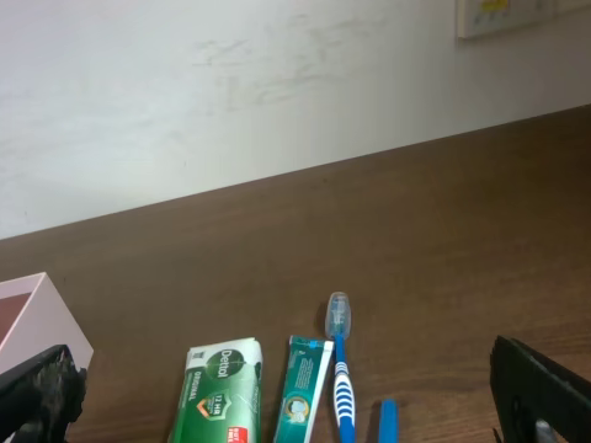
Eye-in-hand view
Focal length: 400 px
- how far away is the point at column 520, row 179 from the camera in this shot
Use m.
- Roughly 0.490 m from the viewpoint.
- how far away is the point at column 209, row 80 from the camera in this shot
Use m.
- Roughly 0.549 m from the viewpoint.
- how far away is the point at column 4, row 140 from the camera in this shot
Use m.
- Roughly 0.540 m from the viewpoint.
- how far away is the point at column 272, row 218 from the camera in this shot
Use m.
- Roughly 0.512 m from the viewpoint.
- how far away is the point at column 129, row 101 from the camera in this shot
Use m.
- Roughly 0.543 m from the viewpoint.
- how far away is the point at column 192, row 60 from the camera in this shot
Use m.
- Roughly 0.533 m from the viewpoint.
